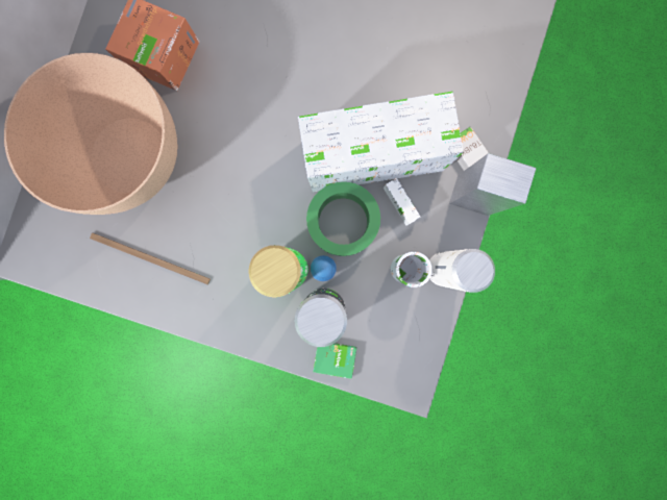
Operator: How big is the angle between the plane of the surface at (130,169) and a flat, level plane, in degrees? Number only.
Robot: 0
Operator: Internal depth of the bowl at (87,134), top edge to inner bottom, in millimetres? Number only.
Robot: 105
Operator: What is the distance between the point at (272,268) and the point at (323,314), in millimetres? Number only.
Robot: 86
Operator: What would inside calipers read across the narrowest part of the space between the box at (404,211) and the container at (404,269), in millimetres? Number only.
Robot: 45
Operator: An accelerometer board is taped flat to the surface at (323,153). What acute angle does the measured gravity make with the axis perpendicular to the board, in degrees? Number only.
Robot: 0
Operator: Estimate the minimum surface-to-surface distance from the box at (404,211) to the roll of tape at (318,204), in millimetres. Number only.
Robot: 29
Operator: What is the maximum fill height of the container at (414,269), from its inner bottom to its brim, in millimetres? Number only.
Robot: 70
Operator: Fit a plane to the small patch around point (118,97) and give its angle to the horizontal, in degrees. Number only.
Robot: 55
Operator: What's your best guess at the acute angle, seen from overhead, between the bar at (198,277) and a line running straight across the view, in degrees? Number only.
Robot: 21
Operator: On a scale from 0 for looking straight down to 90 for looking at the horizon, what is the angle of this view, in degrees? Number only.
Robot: 2
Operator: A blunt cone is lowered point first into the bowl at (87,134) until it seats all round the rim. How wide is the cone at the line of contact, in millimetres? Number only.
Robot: 205
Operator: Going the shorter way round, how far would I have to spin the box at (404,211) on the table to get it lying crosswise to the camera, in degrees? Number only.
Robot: 59
